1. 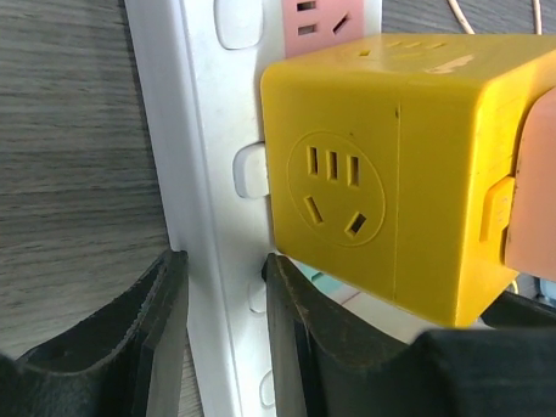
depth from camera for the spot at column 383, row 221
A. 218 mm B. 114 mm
B. 114 mm
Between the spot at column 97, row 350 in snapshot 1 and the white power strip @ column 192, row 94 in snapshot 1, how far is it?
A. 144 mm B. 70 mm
B. 70 mm
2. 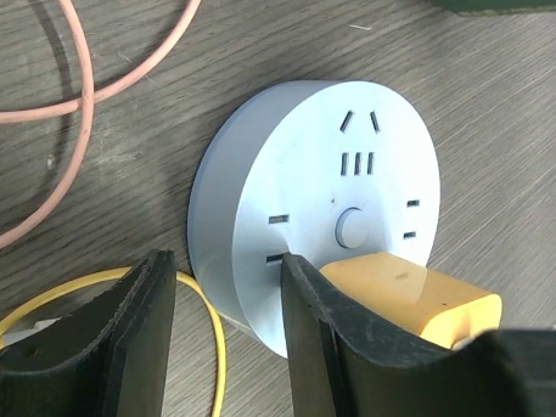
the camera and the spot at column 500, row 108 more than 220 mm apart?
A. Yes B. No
A. Yes
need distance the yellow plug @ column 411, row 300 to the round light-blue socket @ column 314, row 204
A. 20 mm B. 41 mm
B. 41 mm
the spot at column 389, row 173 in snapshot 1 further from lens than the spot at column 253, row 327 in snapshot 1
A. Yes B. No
B. No
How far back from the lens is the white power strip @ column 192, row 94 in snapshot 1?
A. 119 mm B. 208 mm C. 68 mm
A. 119 mm
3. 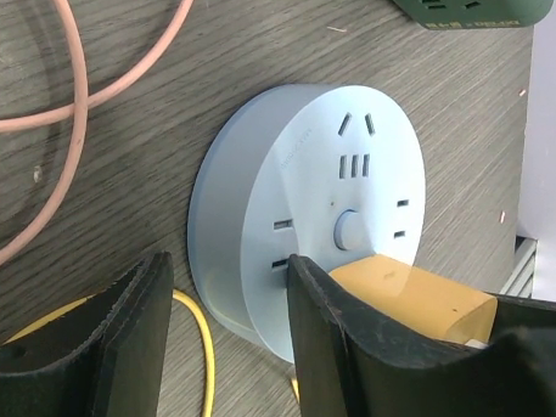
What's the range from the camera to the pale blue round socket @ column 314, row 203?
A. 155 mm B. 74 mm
A. 155 mm
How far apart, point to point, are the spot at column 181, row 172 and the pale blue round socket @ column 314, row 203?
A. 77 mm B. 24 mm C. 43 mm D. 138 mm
C. 43 mm
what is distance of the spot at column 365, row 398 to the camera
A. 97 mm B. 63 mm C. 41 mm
B. 63 mm
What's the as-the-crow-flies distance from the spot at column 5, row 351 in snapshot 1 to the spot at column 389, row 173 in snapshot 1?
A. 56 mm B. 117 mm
B. 117 mm
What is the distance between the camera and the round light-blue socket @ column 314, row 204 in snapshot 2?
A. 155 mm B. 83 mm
A. 155 mm
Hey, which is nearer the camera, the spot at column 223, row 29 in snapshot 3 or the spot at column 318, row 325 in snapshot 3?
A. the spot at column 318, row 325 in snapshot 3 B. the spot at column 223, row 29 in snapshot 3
A. the spot at column 318, row 325 in snapshot 3
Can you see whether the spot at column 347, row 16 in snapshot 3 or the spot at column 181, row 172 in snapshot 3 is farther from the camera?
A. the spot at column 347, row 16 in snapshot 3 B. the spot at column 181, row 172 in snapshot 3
A. the spot at column 347, row 16 in snapshot 3
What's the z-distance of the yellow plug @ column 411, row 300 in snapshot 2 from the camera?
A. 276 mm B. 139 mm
B. 139 mm
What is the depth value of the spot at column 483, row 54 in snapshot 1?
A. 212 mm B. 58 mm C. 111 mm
C. 111 mm
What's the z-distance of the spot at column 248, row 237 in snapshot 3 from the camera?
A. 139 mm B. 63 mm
A. 139 mm
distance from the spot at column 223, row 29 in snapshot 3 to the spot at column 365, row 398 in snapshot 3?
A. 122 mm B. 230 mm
A. 122 mm
